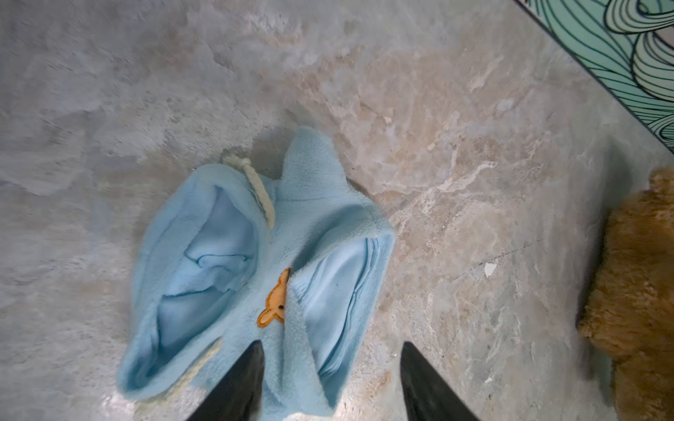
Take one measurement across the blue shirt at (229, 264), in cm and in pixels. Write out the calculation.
Real span ≈ 16.9 cm
Opposite edges: (139, 250), (379, 289)
Span in the image = √((379 - 139)² + (289 - 250)²) = 243 px
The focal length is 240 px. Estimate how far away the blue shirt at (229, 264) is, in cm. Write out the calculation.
Distance from the camera = focal length × real span / span in the image = 240 × 16.9 / 243 = 16.7 cm
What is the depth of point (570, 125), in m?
0.334
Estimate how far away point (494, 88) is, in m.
0.275
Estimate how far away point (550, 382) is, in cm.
30.2
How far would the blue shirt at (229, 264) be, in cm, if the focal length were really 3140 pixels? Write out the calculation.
Distance from the camera = focal length × real span / span in the image = 3140 × 16.9 / 243 = 218.4 cm
